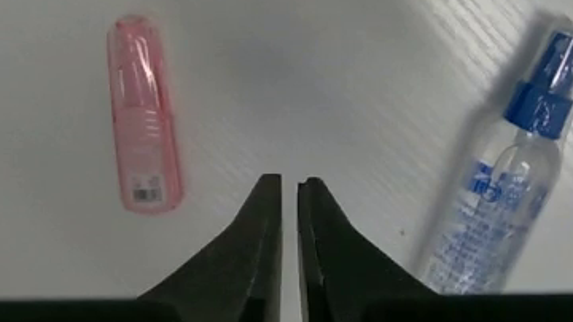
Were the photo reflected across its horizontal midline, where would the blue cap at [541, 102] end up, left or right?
right
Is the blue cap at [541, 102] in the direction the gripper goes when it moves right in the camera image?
yes
